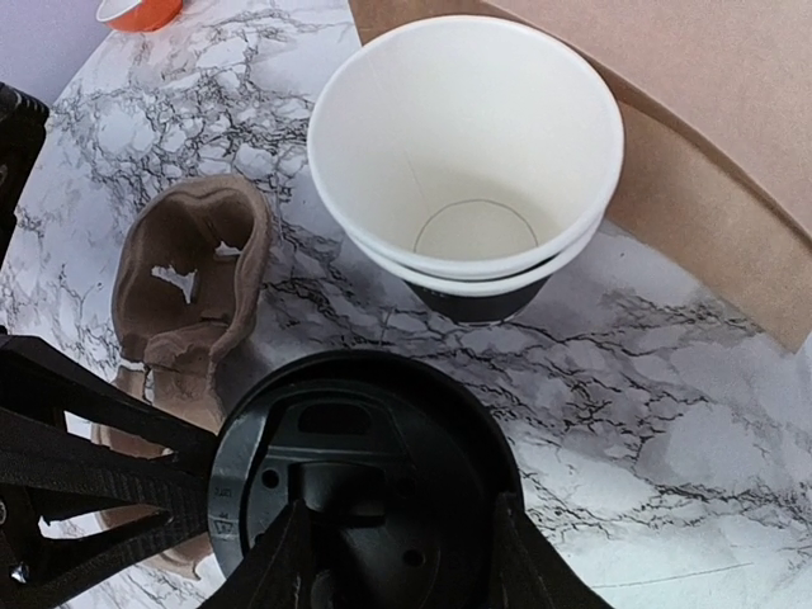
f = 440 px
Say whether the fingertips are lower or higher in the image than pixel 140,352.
The fingertips are lower in the image.

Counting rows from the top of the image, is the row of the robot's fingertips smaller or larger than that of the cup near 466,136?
The row number is larger for the robot's fingertips.

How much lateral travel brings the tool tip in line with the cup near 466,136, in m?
Should be 0.028 m right.

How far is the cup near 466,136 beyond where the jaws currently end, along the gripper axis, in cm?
11.5 cm more.

